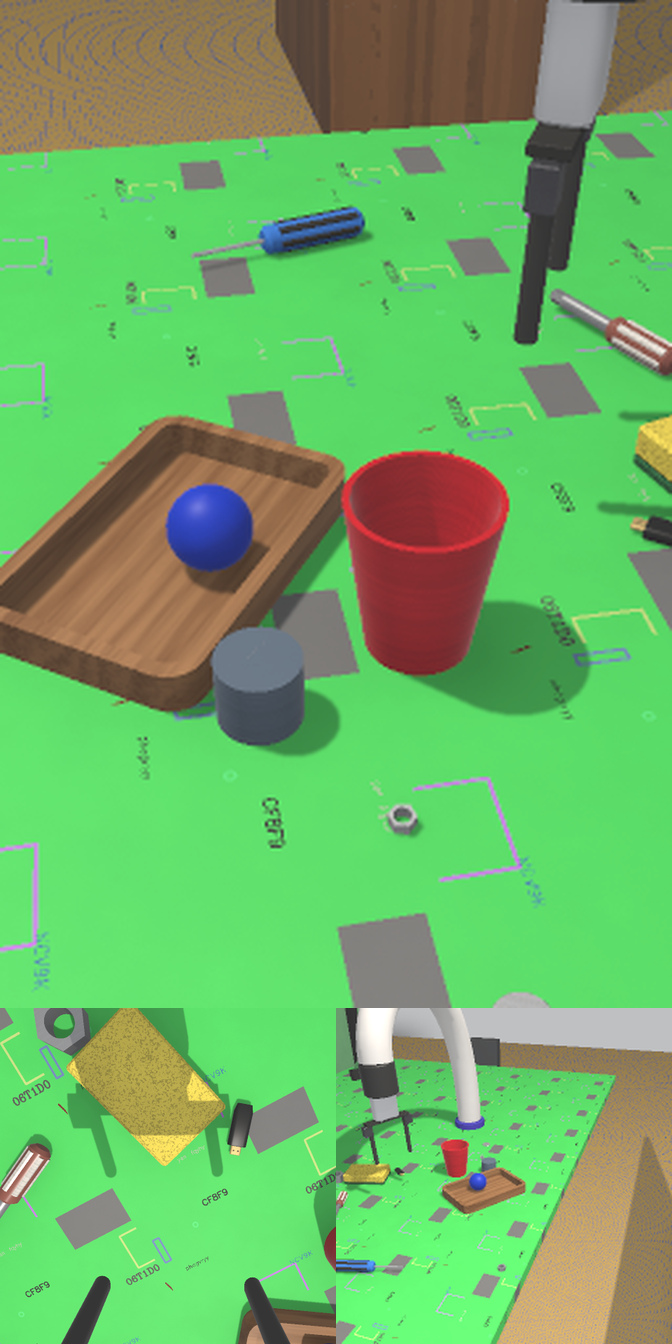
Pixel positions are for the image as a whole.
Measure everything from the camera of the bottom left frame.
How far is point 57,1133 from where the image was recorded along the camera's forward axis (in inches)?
9.55

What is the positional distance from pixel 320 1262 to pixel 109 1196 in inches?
7.50

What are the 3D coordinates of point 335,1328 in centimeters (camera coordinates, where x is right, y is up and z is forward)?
(14.0, -12.8, 25.2)

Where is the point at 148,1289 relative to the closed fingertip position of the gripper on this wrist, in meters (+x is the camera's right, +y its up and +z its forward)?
(-0.023, -0.038, 0.098)

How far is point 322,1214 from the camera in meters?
0.253

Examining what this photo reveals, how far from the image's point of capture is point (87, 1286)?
0.878 ft

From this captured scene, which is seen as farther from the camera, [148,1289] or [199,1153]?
[148,1289]

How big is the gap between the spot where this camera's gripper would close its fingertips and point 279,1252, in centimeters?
12.8

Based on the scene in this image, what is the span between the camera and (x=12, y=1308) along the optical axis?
0.272 metres

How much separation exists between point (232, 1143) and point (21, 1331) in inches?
9.59

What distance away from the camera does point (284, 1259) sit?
262 millimetres

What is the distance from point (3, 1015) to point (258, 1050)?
7.41 inches

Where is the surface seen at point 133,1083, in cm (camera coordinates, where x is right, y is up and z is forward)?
(-2.3, 6.3, 21.1)

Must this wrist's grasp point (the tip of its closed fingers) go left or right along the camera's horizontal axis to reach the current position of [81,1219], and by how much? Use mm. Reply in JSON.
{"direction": "left", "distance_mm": 77}

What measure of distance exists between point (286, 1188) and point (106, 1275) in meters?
0.169

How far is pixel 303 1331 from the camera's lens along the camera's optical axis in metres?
0.252

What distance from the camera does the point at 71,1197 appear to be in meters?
0.252

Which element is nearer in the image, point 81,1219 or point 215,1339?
point 81,1219

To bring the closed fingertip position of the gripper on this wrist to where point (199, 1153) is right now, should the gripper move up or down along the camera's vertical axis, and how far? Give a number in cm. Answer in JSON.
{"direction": "up", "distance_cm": 7.8}

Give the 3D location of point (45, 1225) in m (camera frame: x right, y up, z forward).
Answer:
(-0.100, -0.041, 0.257)

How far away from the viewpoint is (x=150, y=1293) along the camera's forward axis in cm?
26.9

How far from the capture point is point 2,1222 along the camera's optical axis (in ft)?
0.843

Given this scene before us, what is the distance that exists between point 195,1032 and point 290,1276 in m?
0.216

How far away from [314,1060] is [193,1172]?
127mm
